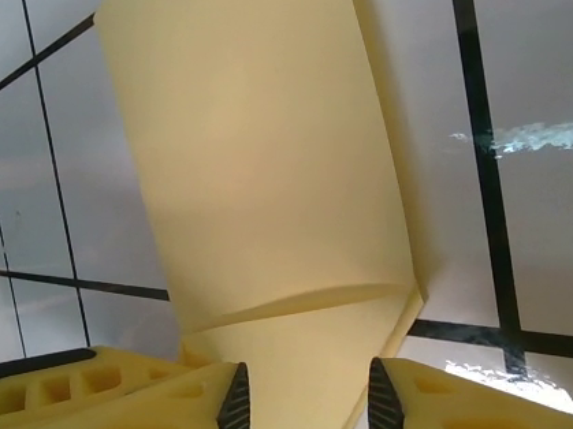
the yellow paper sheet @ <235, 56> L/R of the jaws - left
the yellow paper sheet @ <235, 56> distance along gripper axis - 7.1 centimetres
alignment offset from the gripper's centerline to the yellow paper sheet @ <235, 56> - 1.8 centimetres left / 4.1 centimetres up
